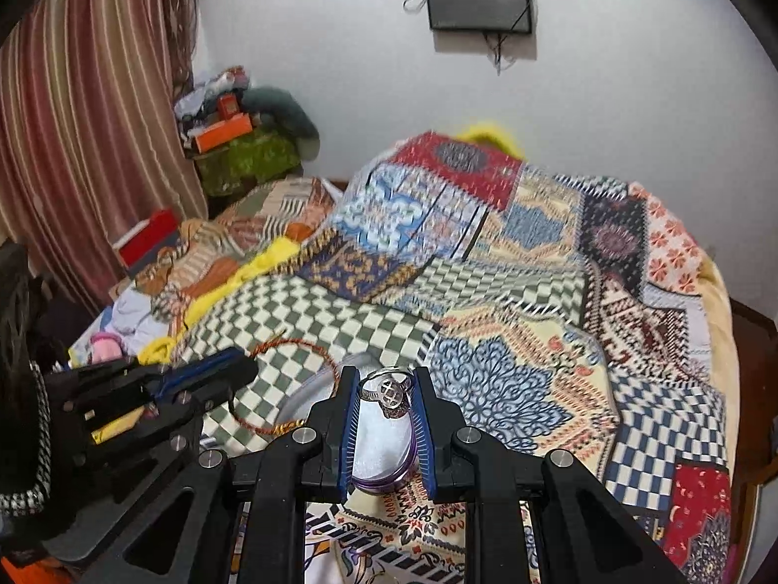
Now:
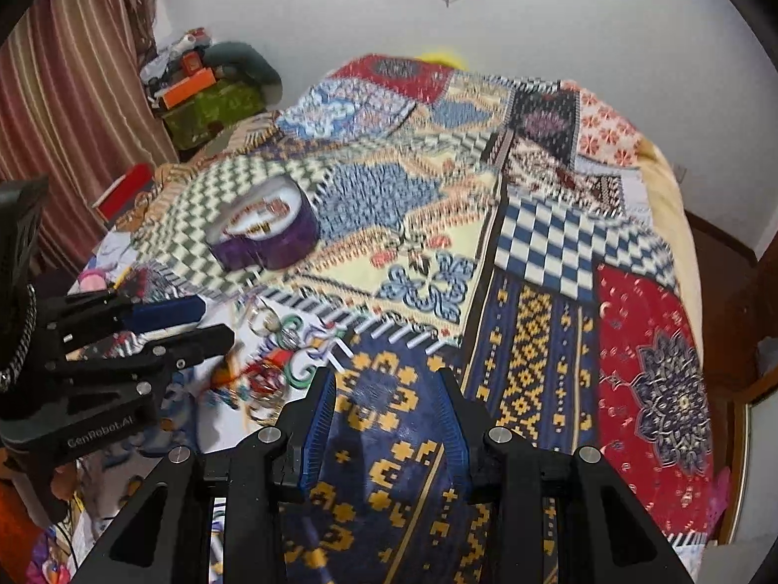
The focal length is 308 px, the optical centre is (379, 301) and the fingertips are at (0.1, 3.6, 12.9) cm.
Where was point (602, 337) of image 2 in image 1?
[667, 540]
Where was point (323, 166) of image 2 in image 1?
[413, 331]
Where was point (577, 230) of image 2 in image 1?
[668, 431]
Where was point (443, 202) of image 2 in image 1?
[568, 427]
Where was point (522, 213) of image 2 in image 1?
[633, 430]
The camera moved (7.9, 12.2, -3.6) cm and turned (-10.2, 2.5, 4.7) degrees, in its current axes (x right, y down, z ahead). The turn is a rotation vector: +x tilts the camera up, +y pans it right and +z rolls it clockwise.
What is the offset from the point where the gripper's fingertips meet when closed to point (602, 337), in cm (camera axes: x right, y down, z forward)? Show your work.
In image 1: (667, 540)
Lens distortion: too large to triangulate
Depth ≈ 16.8 cm
Right of the camera ≈ 15.2 cm
Down from the camera ≈ 2.4 cm
Offset = (right, down, depth) - fingertips = (15.2, 2.4, 16.8) - (0.1, 3.6, 12.9) = (15.1, -1.2, 3.9) cm
Between the fingers? no
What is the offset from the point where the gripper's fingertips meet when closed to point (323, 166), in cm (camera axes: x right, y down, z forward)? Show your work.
In image 1: (413, 331)
Lens distortion: too large to triangulate
Depth ≈ 30.0 cm
Right of the camera ≈ -5.9 cm
Down from the camera ≈ -14.4 cm
Offset = (right, down, depth) - fingertips = (-5.9, -14.4, 30.0) - (0.1, 3.6, 12.9) = (-6.0, -18.0, 17.1) cm
Between the fingers? no
